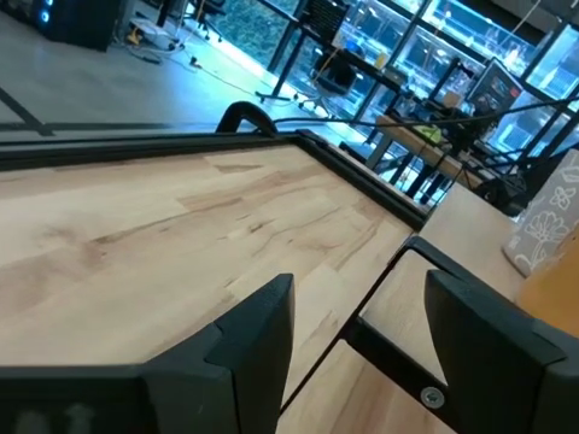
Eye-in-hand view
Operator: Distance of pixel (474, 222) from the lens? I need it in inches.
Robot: 13.9in
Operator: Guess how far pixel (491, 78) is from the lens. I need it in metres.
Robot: 2.654m
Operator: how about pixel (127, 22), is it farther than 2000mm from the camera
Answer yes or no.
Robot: Yes
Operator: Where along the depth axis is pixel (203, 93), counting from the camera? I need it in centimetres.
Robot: 324.5cm
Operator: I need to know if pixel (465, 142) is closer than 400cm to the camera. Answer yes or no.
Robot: Yes
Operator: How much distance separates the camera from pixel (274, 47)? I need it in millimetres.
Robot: 4188mm
